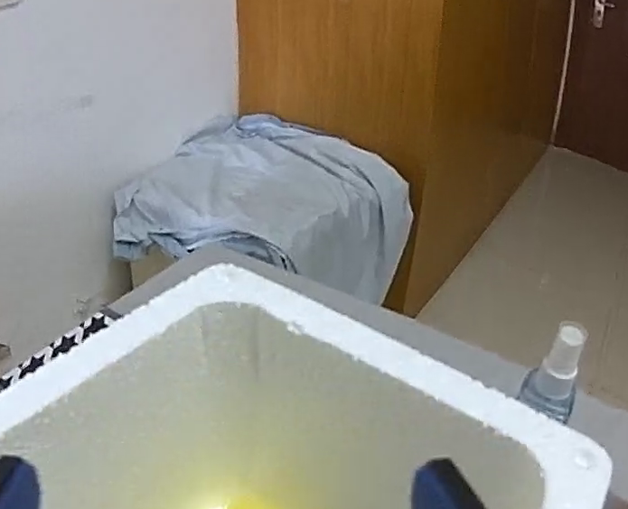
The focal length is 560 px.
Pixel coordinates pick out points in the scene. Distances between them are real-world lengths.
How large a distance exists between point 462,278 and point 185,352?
1.856 metres

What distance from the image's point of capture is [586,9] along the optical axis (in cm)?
296.9

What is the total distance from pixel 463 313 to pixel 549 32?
1673 mm

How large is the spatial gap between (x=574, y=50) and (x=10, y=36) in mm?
3305

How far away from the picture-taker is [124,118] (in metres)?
1.241

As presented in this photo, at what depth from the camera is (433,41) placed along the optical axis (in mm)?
1213

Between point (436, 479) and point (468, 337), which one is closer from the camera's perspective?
point (436, 479)

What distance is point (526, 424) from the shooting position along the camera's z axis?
0.169m

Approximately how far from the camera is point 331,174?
1.311 m

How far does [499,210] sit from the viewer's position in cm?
242.2

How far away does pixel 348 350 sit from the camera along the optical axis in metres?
0.197

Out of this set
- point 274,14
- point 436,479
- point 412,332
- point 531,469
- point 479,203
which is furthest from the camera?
point 479,203

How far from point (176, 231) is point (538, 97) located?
220.6cm

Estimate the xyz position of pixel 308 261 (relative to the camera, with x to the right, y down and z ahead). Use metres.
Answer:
(-0.011, 0.014, 1.165)

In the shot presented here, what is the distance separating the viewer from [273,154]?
4.591 feet

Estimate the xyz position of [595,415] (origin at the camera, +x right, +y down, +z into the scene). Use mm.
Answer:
(230, 120, 391)

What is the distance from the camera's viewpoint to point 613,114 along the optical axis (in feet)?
10.340

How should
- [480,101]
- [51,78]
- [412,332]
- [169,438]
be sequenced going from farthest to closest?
1. [480,101]
2. [51,78]
3. [412,332]
4. [169,438]

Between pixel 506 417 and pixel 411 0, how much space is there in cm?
122.1

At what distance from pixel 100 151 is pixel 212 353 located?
112.6 cm

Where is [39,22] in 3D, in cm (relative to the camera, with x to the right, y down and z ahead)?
(-53.3, -49.2, 95.7)

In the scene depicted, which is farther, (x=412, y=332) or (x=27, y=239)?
(x=27, y=239)

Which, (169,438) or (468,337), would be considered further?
(468,337)
